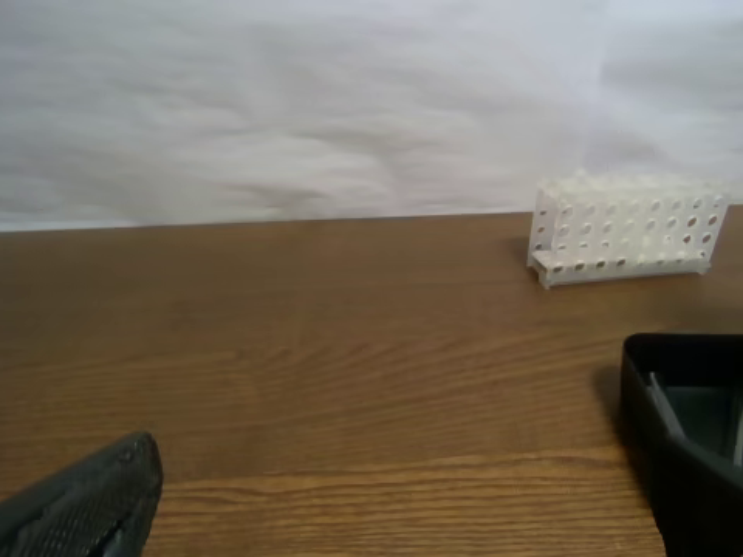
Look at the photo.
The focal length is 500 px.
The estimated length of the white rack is 18cm.
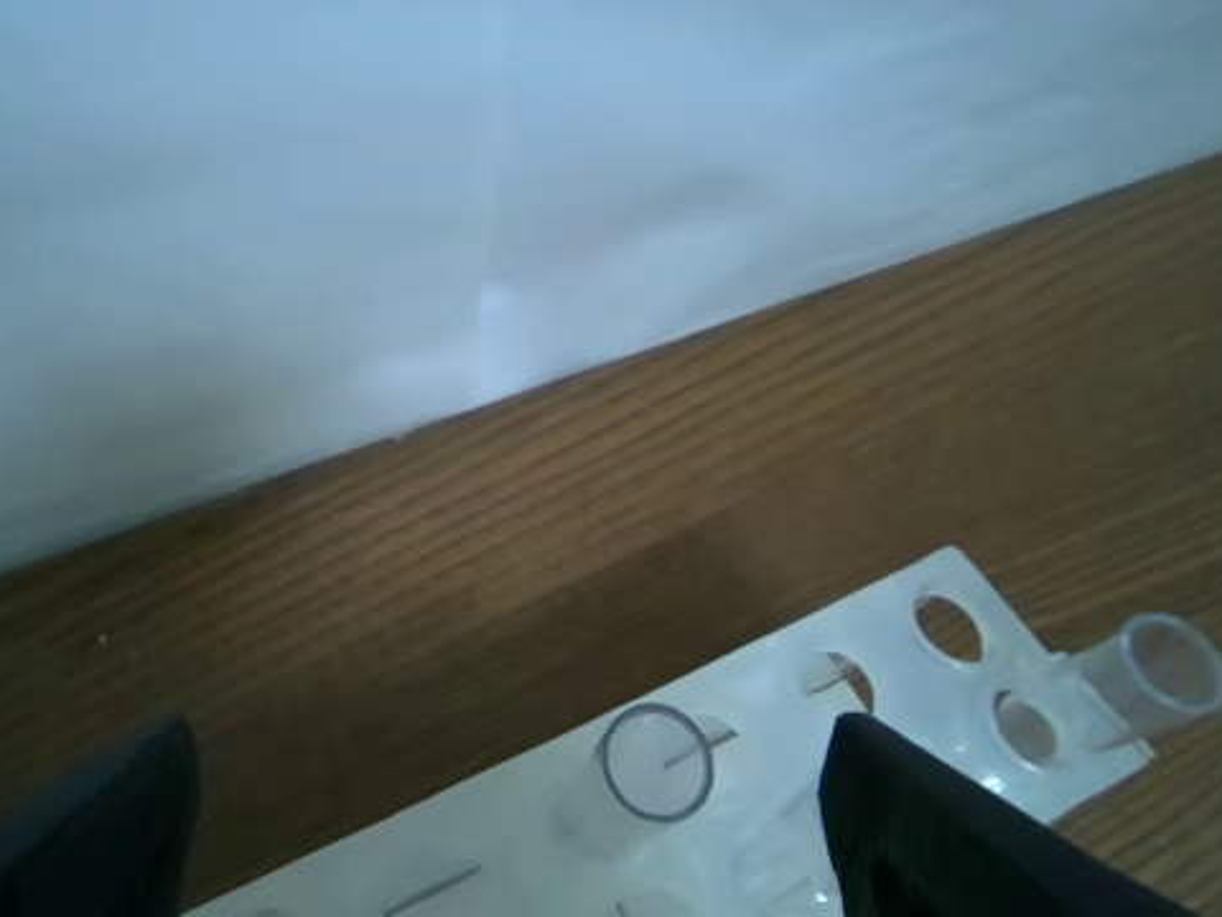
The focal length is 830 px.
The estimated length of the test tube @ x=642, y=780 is 3cm.
